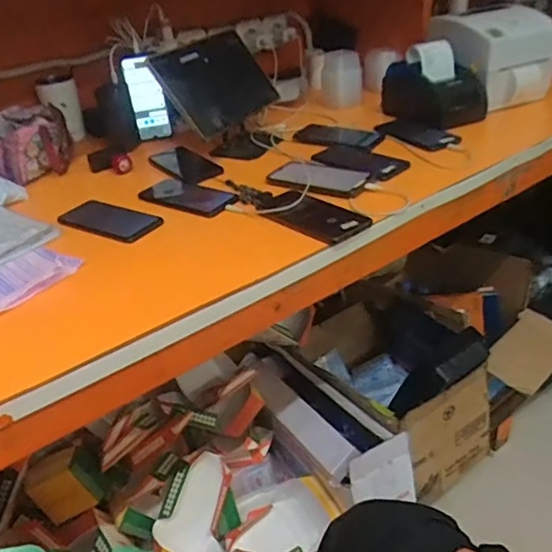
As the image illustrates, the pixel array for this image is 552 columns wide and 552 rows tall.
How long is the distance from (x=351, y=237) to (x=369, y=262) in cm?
6.7

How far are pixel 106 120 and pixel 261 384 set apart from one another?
2.083 feet

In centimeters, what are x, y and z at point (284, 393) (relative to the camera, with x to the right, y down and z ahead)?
(1.7, 24.6, 112.4)

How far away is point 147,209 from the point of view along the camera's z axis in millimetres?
842

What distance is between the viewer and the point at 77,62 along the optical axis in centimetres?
110.8

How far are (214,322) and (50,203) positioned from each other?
45.5cm

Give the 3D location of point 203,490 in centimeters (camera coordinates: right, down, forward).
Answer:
(-13.2, 38.7, 97.4)

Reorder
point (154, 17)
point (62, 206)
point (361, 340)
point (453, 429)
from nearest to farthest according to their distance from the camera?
1. point (62, 206)
2. point (453, 429)
3. point (154, 17)
4. point (361, 340)

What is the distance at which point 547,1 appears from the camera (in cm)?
159.8

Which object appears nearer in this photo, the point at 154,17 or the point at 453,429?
the point at 453,429

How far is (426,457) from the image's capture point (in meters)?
1.053

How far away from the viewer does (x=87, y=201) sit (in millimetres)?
897

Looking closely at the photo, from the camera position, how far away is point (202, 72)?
1.010 metres

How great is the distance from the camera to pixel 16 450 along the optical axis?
0.553m

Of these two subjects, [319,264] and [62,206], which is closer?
[319,264]

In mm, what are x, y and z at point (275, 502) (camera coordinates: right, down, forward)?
(-1, 447, 1064)

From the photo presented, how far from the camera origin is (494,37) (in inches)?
40.00

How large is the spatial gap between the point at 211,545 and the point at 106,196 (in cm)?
63.5

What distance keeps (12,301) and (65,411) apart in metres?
0.163

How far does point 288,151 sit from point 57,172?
444mm

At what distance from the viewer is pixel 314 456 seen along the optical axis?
100.8 centimetres

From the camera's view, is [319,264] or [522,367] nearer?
[319,264]

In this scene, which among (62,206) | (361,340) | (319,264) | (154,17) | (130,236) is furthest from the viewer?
(361,340)
